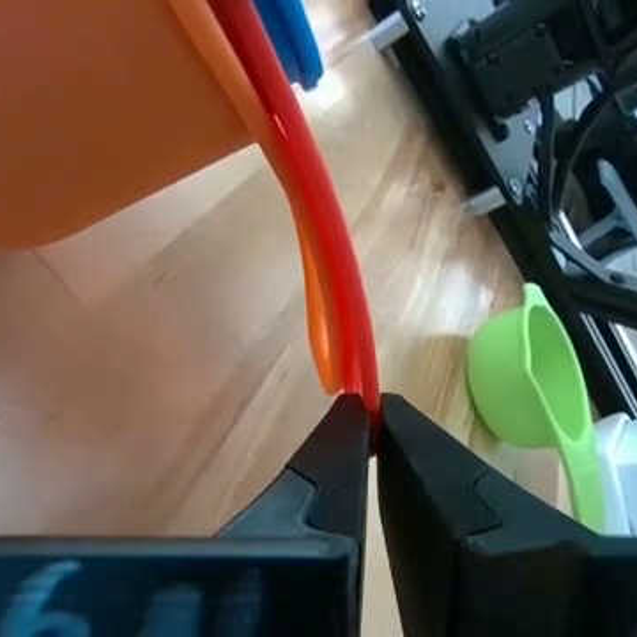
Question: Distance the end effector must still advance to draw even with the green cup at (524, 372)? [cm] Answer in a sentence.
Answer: Moving straight along its axis, the tool tip reaches the level of the green cup at (524, 372) after 11.5 centimetres.

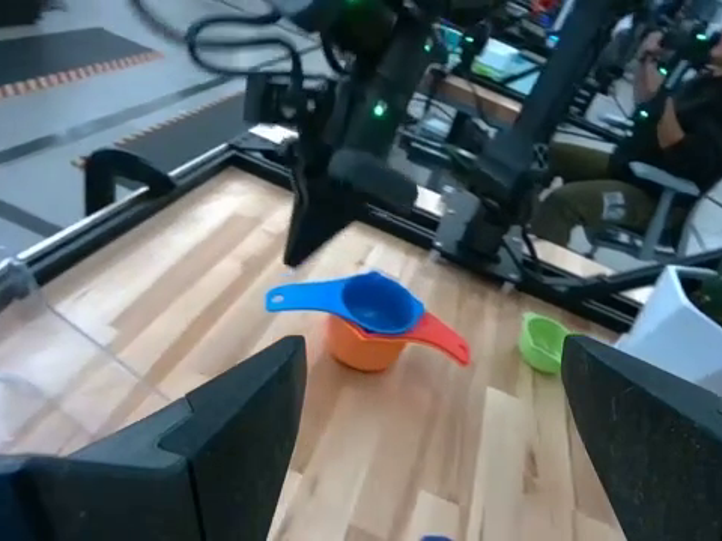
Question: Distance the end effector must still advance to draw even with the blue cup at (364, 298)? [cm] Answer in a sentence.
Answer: Moving straight along its axis, the tool tip reaches the level of the blue cup at (364, 298) after 33.2 centimetres.

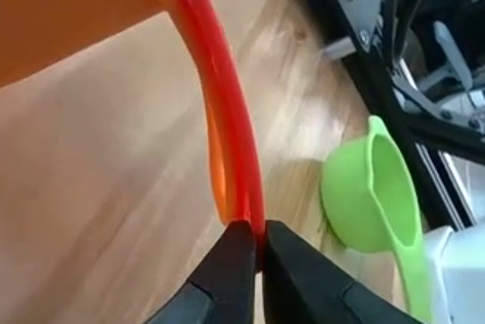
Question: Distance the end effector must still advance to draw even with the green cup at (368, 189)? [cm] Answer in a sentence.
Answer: Moving straight along its axis, the tool tip reaches the level of the green cup at (368, 189) after 11.7 centimetres.

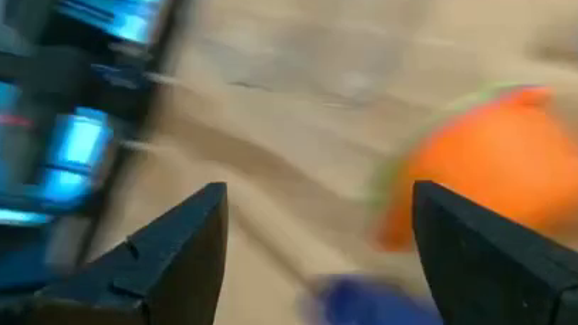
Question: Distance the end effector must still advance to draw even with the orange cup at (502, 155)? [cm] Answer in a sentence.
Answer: Moving straight along its axis, the tool tip reaches the level of the orange cup at (502, 155) after 9.7 centimetres.

